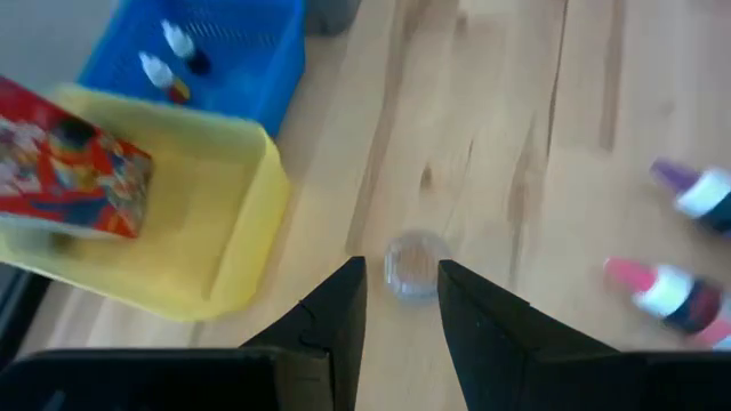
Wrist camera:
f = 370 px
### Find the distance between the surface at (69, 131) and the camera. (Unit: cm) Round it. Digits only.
24

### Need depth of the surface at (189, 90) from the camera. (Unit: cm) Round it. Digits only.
32

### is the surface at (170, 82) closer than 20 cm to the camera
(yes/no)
No

